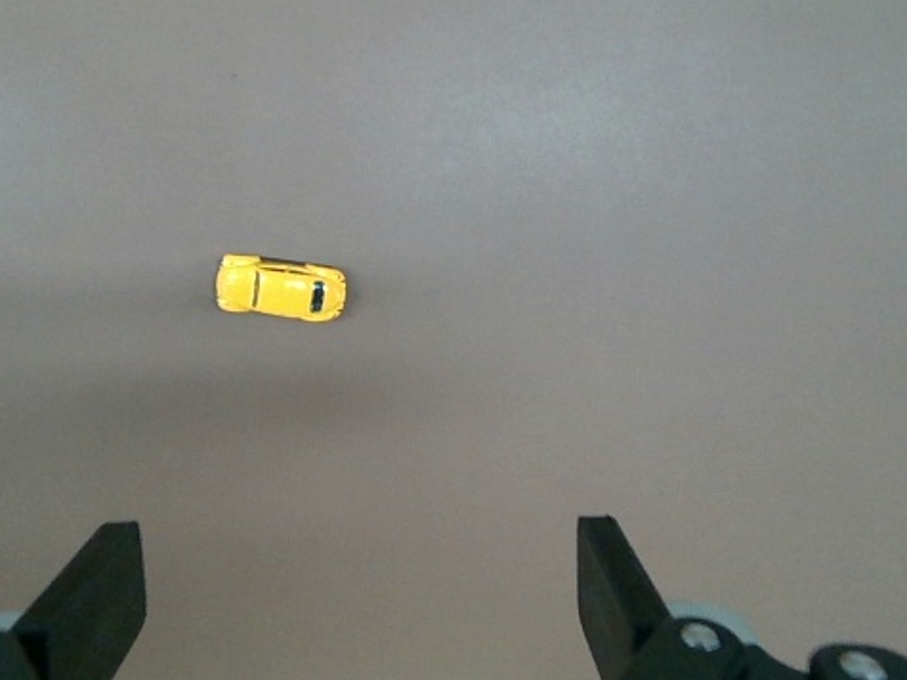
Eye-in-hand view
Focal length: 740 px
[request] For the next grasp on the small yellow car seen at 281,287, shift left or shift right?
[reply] left
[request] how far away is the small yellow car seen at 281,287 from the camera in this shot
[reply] about 57.9 centimeters
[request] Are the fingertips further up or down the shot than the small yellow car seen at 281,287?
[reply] down
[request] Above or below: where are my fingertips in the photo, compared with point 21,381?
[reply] below
